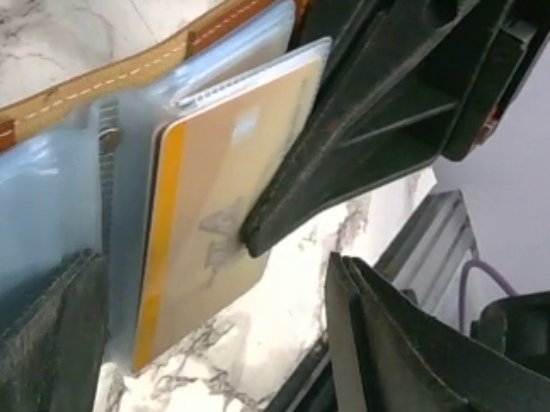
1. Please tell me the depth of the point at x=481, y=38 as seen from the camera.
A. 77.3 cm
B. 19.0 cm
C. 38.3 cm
B. 19.0 cm
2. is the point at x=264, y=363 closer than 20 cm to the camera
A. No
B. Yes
A. No
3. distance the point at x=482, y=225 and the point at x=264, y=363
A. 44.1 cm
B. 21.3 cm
A. 44.1 cm
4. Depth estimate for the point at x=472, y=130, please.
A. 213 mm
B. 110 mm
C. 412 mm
A. 213 mm
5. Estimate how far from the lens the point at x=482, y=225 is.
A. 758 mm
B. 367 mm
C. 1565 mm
A. 758 mm
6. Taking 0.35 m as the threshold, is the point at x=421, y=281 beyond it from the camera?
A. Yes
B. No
A. Yes
